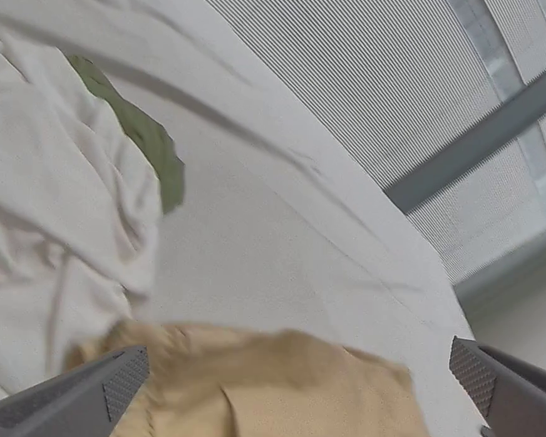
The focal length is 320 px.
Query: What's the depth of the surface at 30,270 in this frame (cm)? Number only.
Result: 13.3
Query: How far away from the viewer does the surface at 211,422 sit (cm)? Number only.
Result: 15.7
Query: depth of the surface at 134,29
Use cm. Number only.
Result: 39.9
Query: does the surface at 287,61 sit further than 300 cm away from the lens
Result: No
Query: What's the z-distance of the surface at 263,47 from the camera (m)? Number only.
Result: 1.042
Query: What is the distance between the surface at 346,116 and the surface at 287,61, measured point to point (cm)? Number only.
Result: 32.5
